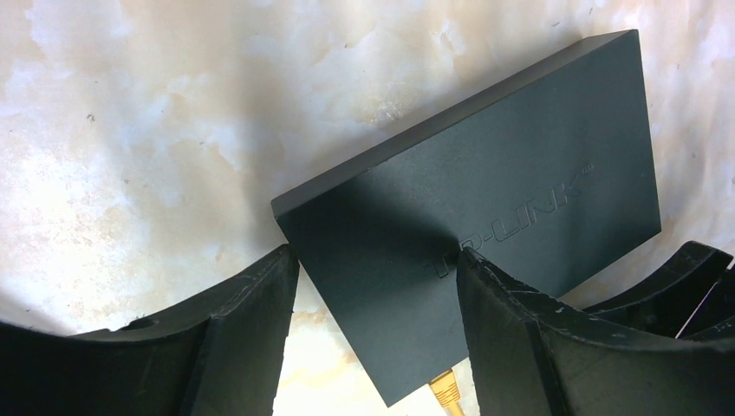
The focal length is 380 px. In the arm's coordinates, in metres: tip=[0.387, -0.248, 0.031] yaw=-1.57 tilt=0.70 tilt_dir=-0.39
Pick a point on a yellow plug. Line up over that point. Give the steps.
Yellow plug: pixel (442, 385)
Going straight down, the gripper lands at: (373, 256)
Offset right in the image ≈ 0.037 m
Offset up in the image ≈ -0.071 m
Image right, in the arm's axes = (cos(yaw), sin(yaw)) = (cos(-1.57), sin(-1.57)) = (0.001, -1.000)
Image up, in the arm's axes = (-sin(yaw), cos(yaw)) = (1.000, 0.001)
Move = offset right · image right + offset up · image up = 0.037 · (0.001, -1.000) + (-0.071) · (1.000, 0.001) = (-0.071, -0.037) m
New position = tip + move = (0.387, -0.248) + (-0.071, -0.037) = (0.316, -0.285) m
Distance to move = √((-0.071)² + (-0.037)²) = 0.080 m
Lined up already (within 0.02 m)? 0.080 ≥ 0.02, so no
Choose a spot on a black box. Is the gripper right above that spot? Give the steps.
Black box: pixel (517, 178)
Going straight down, the gripper lands at: (373, 256)
Offset right in the image ≈ 0.057 m
Offset up in the image ≈ 0.031 m
Image right, in the arm's axes = (cos(yaw), sin(yaw)) = (cos(-1.57), sin(-1.57)) = (0.001, -1.000)
Image up, in the arm's axes = (-sin(yaw), cos(yaw)) = (1.000, 0.001)
Move = offset right · image right + offset up · image up = 0.057 · (0.001, -1.000) + 0.031 · (1.000, 0.001) = (0.031, -0.057) m
New position = tip + move = (0.387, -0.248) + (0.031, -0.057) = (0.418, -0.305) m
Distance to move = √(0.031² + (-0.057)²) = 0.065 m
Lined up (within 0.02 m)? 0.065 ≥ 0.02, so no
